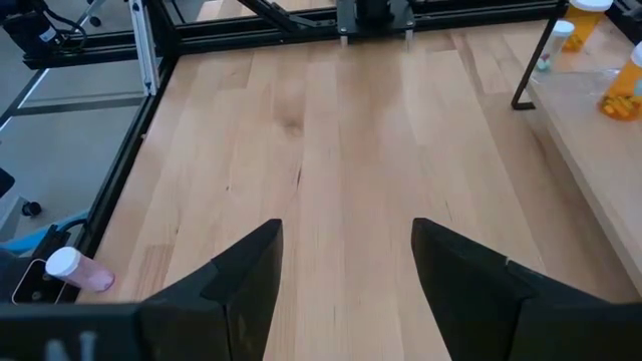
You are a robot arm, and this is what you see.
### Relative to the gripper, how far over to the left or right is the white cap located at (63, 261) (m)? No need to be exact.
0.25 left

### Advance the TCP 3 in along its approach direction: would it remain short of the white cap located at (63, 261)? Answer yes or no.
yes

